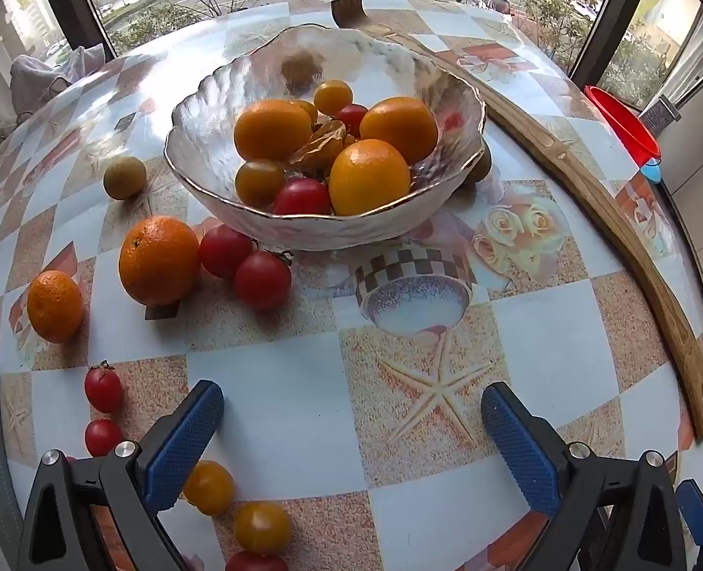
Depth estimate for pixel (578, 93), please. Answer in inches. Answer in JSON.
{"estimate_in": 7.5}

Pixel (581, 222) or pixel (475, 343): which one is farther away from the camera? Answer in JSON.
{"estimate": "pixel (581, 222)"}

How far back from the lens is pixel (406, 322) in inches? Answer in JSON.
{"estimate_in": 4.8}

i need the depth for pixel (278, 351)
Answer in inches. Answer in JSON.
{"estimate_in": 4.7}

